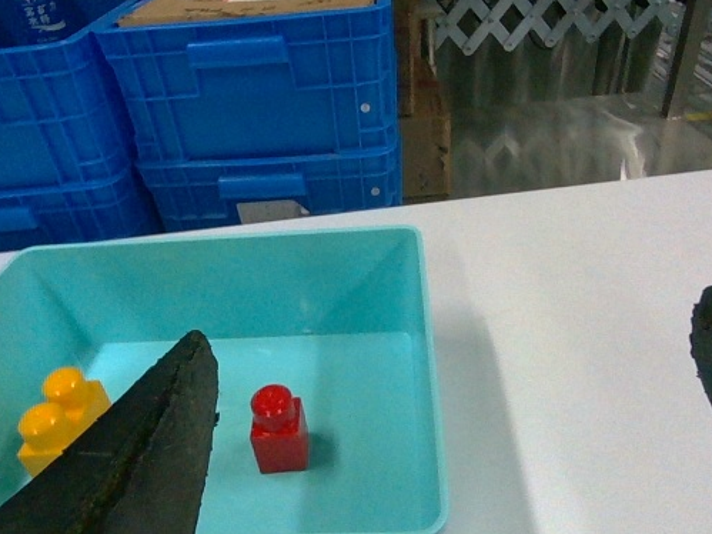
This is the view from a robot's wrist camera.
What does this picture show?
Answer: A teal bin holding a red block and a yellow block sits on a white table, with black gripper fingers at the edges of the view and blue crates behind.
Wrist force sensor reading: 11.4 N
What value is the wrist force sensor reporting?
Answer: The wrist force sensor is reporting 11.4 N.
Quick check: how far is the red block at (277, 429) from the surface at (555, 453) (centimeters)? Return JSON.
Answer: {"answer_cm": 18.9}
How far away from the viewer does the red block at (277, 429) sit (centimeters)? Return JSON.
Answer: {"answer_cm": 36.2}
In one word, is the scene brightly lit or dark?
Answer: Bright
